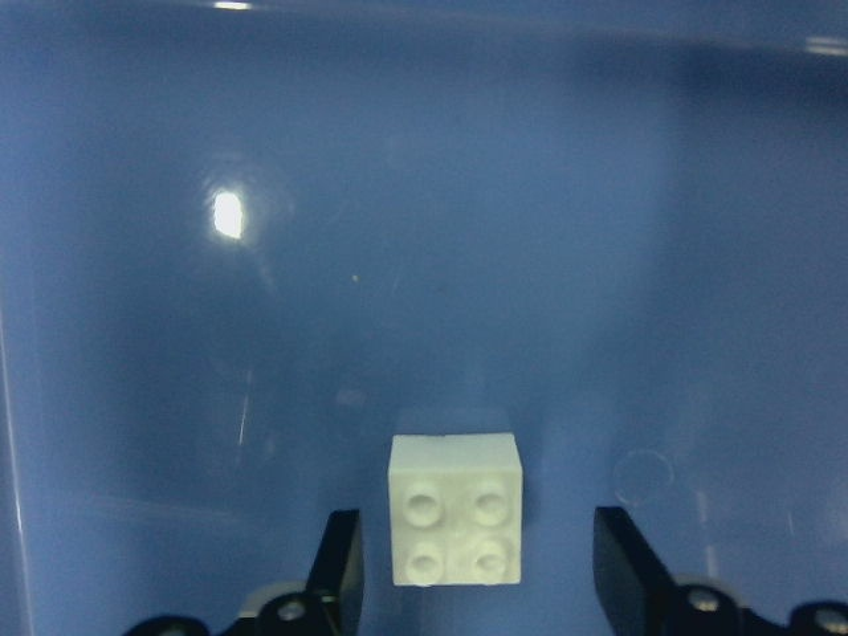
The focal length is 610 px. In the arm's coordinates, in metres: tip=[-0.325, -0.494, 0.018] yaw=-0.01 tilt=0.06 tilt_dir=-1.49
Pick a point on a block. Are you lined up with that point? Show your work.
Block: at (453, 510)
Spot straight below the gripper: (473, 527)
Error right in the image ≈ -0.005 m
Error up in the image ≈ 0.005 m
Image right, in the arm's axes = (cos(yaw), sin(yaw)) = (cos(-0.01), sin(-0.01)) = (1.000, -0.010)
Image up, in the arm's axes = (-sin(yaw), cos(yaw)) = (0.010, 1.000)
Move = error right * image right + error up * image up = -0.005 * (1.000, -0.010) + 0.005 * (0.010, 1.000) = (-0.005, 0.005) m
Target = tip + move = (-0.325, -0.494) + (-0.005, 0.005) = (-0.330, -0.489) m
Distance to move = sqrt((-0.005)^2 + 0.005^2) = 0.007 m
Lined up (within 0.02 m)? 0.007 < 0.02, so yes
